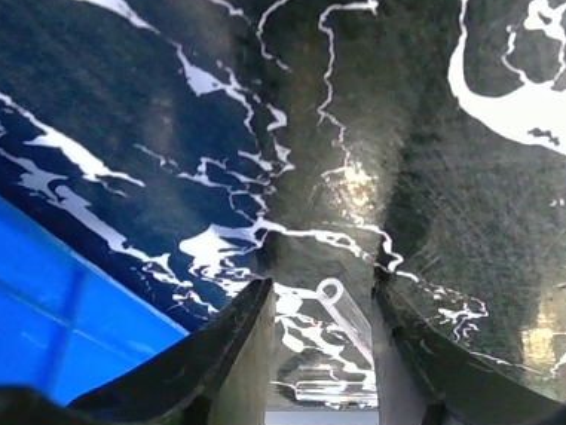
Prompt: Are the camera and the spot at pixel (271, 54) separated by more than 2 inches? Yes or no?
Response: yes

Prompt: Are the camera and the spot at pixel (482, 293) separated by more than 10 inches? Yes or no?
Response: no

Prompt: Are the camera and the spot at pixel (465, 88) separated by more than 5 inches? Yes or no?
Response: no

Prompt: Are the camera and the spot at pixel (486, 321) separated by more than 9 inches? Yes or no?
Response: no

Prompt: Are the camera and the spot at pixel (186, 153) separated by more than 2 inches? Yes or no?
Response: yes

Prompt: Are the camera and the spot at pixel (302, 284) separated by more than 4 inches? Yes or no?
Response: yes

